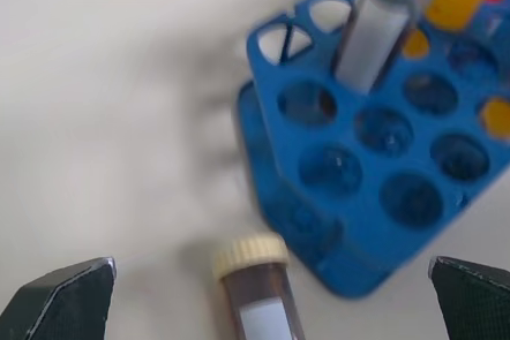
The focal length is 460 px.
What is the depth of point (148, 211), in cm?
20.8
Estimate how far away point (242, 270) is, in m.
0.181
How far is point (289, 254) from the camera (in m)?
0.210
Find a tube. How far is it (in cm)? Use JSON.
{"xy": [249, 269], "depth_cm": 18.1}
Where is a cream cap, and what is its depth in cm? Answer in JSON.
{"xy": [262, 248], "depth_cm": 18.3}
